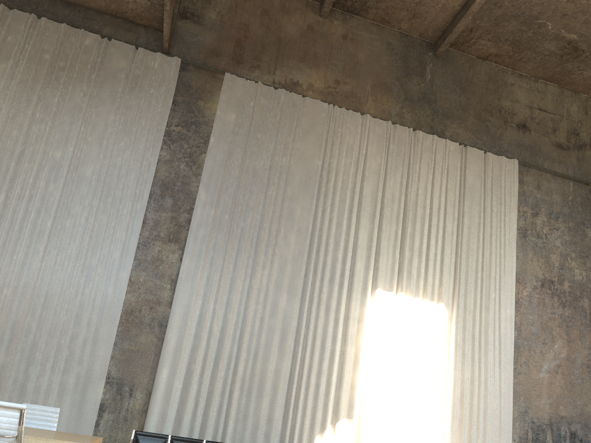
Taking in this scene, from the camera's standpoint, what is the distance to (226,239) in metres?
10.7

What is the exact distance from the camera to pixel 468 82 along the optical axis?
14.2 m

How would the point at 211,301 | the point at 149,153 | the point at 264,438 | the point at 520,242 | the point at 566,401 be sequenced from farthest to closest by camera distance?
the point at 520,242 > the point at 566,401 > the point at 149,153 > the point at 211,301 > the point at 264,438

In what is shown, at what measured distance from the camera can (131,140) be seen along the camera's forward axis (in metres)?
10.9

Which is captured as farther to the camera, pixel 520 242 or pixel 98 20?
pixel 520 242

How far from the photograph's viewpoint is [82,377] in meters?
9.01

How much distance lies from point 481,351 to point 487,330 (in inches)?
21.7

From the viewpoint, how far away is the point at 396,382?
10570 millimetres

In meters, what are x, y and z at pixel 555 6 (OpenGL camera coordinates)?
(6.10, 4.99, -12.82)

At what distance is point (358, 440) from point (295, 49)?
9.16m

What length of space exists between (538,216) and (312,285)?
6551 mm

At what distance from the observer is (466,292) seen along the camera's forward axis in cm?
1175

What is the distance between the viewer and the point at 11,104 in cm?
1045

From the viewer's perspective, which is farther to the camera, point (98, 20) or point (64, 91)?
point (98, 20)

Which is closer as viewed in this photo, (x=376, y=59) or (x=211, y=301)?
(x=211, y=301)

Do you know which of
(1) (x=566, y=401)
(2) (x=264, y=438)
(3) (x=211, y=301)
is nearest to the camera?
(2) (x=264, y=438)

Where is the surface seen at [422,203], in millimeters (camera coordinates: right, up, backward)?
(3000, 400, -12280)

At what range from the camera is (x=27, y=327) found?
9.07m

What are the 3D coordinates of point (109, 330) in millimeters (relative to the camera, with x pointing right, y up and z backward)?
(-3482, -2034, -9423)

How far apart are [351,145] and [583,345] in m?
7.49

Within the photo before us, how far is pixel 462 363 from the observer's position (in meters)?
11.1

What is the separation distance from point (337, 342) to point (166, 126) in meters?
5.88

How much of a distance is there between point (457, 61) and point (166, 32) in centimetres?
764
